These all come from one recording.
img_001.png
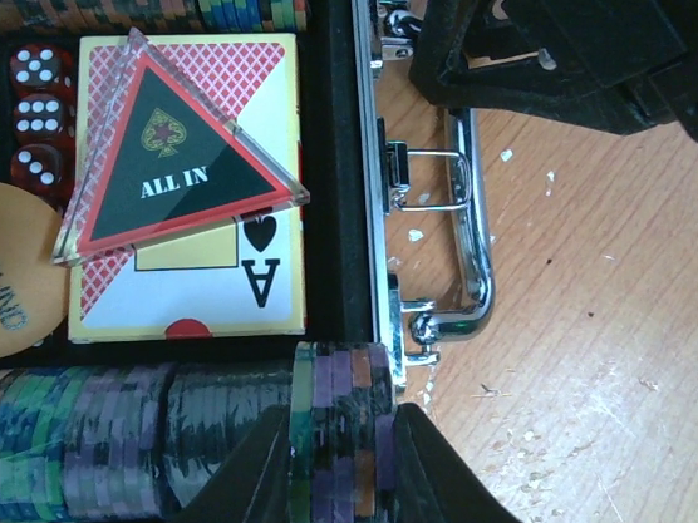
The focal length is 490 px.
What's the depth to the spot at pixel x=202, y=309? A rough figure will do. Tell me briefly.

Roughly 0.13 metres from the viewpoint.

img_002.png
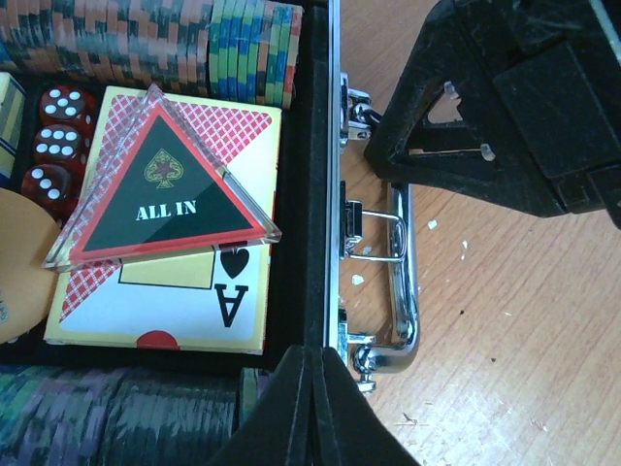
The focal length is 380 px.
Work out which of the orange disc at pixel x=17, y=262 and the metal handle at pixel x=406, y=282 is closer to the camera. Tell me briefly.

The nearer one is the orange disc.

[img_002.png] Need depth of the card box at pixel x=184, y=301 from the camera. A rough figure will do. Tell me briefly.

Roughly 0.12 metres.

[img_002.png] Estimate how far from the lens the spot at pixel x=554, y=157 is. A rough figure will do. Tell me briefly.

It's roughly 0.09 metres from the lens.

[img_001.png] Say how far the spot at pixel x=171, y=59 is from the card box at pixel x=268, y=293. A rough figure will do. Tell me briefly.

I'd say 0.08 metres.

